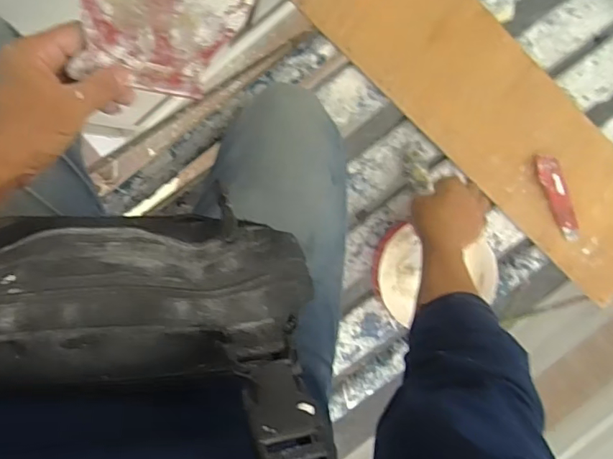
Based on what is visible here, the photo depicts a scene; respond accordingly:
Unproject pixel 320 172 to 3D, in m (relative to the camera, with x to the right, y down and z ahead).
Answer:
(0.015, -0.066, 0.595)

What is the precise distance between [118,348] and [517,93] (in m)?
0.731

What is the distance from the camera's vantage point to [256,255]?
26.8 centimetres

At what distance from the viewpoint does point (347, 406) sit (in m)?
0.838

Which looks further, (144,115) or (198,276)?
(144,115)

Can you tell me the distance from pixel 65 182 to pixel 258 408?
326 millimetres

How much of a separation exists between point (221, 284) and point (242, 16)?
0.223 m

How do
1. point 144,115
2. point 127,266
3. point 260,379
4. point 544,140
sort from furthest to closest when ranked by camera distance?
point 144,115 > point 544,140 > point 127,266 > point 260,379

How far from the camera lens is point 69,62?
35.0 cm

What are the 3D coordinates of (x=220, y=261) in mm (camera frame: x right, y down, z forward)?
(-47, 17, 272)

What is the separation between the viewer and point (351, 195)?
79.8cm

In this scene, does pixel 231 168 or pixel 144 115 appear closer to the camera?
pixel 231 168

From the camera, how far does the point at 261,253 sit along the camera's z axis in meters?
0.268

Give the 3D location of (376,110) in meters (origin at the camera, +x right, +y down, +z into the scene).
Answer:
(0.101, -0.177, 0.776)

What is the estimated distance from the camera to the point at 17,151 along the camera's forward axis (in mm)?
314

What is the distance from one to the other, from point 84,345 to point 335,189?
15.92 inches

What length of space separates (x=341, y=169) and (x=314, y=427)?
1.489 ft

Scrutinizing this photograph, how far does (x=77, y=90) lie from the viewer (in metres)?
0.334

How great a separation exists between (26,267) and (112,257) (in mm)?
43

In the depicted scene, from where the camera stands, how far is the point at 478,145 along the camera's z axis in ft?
2.656

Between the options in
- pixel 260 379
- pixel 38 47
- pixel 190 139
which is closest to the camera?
pixel 260 379

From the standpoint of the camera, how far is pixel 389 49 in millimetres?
759

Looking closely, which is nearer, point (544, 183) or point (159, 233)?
point (159, 233)
